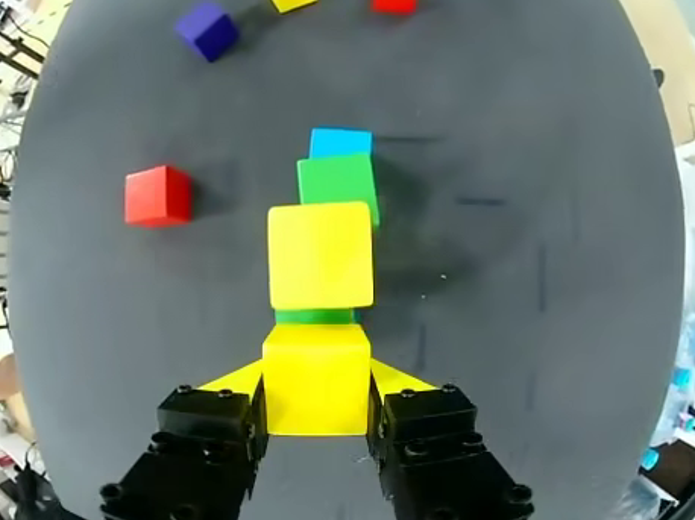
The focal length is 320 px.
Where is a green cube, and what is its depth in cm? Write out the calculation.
Location: (327, 178)
Edges: (299, 196), (375, 189)
Size in the image = sqrt((375 - 299)^2 + (196 - 189)^2) = 76 px
Physical size: about 2.9 cm
Depth = focal length * physical size / size in the image = 320 * 2.9 / 76 = 12.2 cm
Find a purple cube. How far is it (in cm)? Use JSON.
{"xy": [205, 26], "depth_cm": 16.0}
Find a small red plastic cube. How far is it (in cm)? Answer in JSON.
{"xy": [158, 193], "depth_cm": 15.7}
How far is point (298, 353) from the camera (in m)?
0.08
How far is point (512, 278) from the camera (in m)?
0.17
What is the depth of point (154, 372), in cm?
18.4
